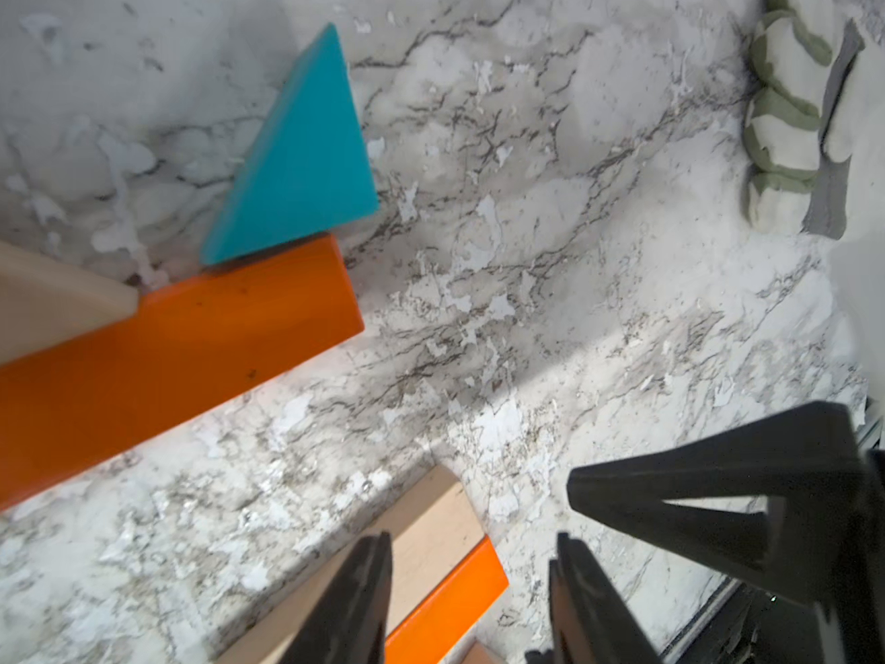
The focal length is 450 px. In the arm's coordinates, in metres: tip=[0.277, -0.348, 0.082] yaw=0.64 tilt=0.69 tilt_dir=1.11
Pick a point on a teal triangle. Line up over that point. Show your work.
Teal triangle: at (305, 183)
Where the gripper would land: (347, 436)
Error right in the picture ≈ -0.018 m
Error up in the picture ≈ 0.073 m
Picture right, in the arm's axes = (cos(yaw), sin(yaw)) = (cos(0.64), sin(0.64)) = (0.802, 0.597)
Picture up, in the arm's axes = (-sin(yaw), cos(yaw)) = (-0.597, 0.802)
Move = error right × picture right + error up × picture up = -0.018 × (0.802, 0.597) + 0.073 × (-0.597, 0.802) = (-0.058, 0.048) m
Goal = tip + move = (0.277, -0.348) + (-0.058, 0.048) = (0.219, -0.300) m
Length of the move = √((-0.058)² + 0.048²) = 0.075 m
Lined up before the move (within 0.02 m)? 0.075 ≥ 0.02, so no
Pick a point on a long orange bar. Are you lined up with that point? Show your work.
Long orange bar: at (430, 632)
Where the gripper would land: (347, 436)
Error right in the picture ≈ 0.022 m
Error up in the picture ≈ -0.071 m
Picture right, in the arm's axes = (cos(yaw), sin(yaw)) = (cos(0.64), sin(0.64)) = (0.802, 0.597)
Picture up, in the arm's axes = (-sin(yaw), cos(yaw)) = (-0.597, 0.802)
Move = error right × picture right + error up × picture up = 0.022 × (0.802, 0.597) + (-0.071) × (-0.597, 0.802) = (0.060, -0.044) m
Goal = tip + move = (0.277, -0.348) + (0.060, -0.044) = (0.337, -0.392) m
Length of the move = √(0.060² + (-0.044)²) = 0.074 m
Lined up (within 0.02 m)? 0.074 ≥ 0.02, so no
